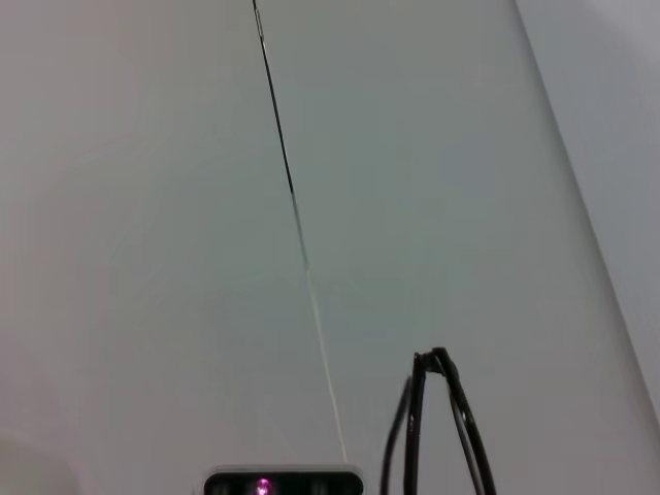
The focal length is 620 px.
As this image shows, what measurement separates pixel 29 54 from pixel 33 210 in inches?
8.42

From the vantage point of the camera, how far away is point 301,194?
2.662 feet

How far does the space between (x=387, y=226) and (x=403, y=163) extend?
88mm

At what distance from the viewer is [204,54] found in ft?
2.743

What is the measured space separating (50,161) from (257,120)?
268mm

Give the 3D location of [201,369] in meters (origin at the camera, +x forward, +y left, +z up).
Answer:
(0.766, 0.166, -0.148)

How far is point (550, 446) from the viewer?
30.22 inches

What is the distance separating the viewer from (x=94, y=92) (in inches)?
32.44

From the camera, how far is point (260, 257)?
794 millimetres

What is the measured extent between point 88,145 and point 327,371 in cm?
42.2

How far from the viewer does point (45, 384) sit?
0.757 metres

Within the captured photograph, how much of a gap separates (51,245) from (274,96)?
0.342 m

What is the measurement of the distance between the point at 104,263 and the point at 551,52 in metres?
0.622

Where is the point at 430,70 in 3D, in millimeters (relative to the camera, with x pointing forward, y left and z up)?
(846, -126, 241)

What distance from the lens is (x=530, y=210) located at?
818 mm

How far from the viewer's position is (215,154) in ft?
2.678

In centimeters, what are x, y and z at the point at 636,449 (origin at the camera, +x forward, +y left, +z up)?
(76.6, -36.4, -24.3)

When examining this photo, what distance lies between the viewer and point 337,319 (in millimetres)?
782
